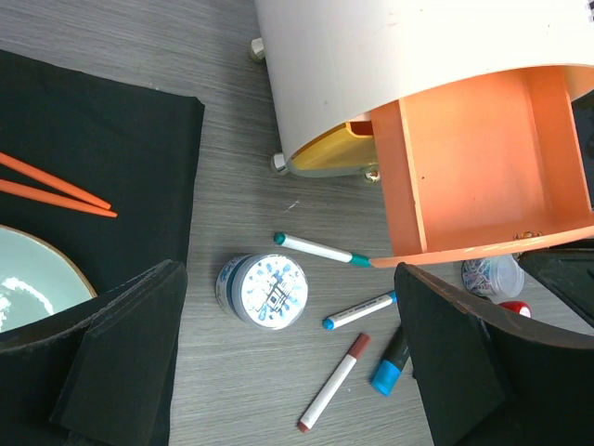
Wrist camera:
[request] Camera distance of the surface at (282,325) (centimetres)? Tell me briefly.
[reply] Close to 30.4 centimetres.
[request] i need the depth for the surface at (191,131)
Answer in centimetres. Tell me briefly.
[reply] 34.3 centimetres or so.
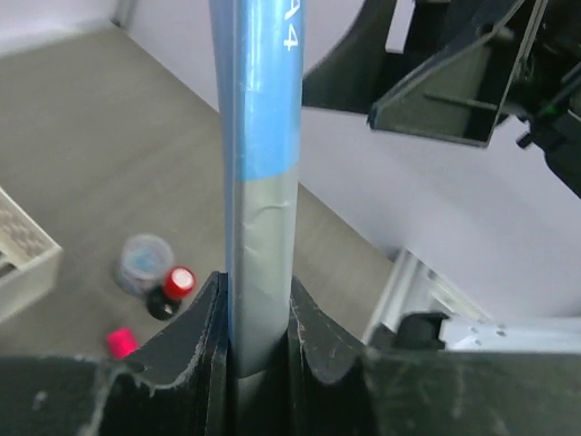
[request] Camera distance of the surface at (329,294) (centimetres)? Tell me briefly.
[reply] Close to 70.5 centimetres.
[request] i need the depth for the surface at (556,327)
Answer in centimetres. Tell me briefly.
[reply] 48.2 centimetres or so.
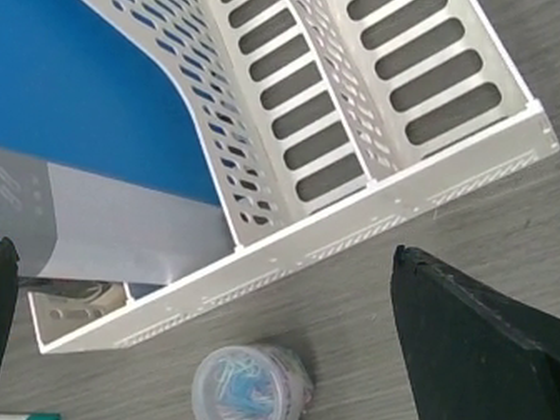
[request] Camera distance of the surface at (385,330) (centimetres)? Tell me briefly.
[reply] Close to 40.7 centimetres.
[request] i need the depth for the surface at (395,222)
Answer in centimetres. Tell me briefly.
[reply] 39.5 centimetres or so.
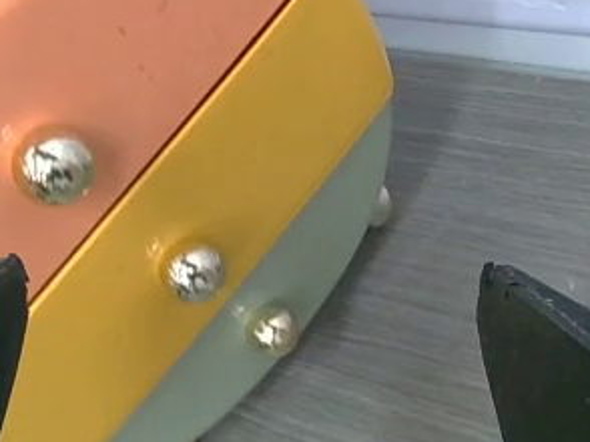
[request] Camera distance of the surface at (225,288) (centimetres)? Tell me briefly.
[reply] Close to 28.4 centimetres.
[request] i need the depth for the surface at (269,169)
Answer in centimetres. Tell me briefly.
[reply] 27.2 centimetres or so.
